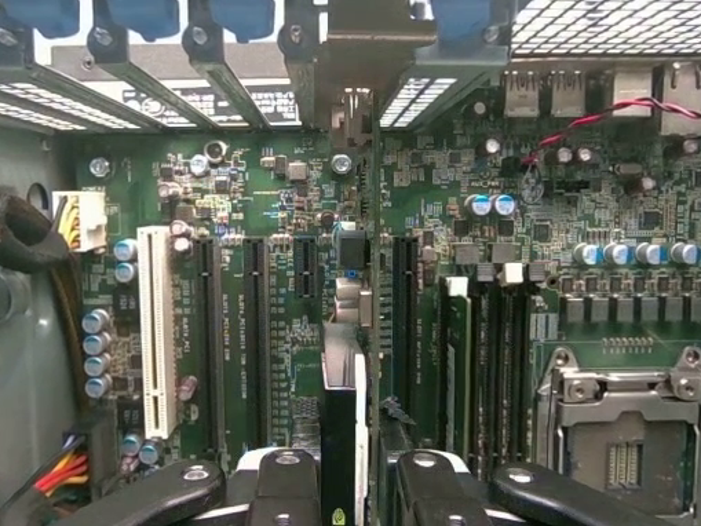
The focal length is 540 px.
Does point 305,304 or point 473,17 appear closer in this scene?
point 473,17

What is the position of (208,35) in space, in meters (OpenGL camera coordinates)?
(-0.029, 0.047, -0.110)

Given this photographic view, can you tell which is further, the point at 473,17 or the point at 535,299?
the point at 535,299

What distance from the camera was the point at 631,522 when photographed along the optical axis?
0.09 m

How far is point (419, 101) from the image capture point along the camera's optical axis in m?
0.16

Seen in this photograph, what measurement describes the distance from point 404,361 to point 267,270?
0.07 m

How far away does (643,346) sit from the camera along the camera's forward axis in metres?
0.24

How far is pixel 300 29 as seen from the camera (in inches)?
4.37

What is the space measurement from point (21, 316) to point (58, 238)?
0.03 metres

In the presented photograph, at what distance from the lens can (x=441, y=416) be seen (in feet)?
0.76

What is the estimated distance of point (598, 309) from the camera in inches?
9.07

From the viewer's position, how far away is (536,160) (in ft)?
0.73

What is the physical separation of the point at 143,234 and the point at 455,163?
0.424 ft

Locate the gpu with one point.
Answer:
(339, 464)

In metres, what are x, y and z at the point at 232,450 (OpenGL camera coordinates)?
(-0.051, -0.080, -0.231)

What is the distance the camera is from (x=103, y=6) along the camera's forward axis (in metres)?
0.11

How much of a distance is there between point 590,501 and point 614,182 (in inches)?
6.60

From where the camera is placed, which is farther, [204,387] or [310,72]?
[204,387]
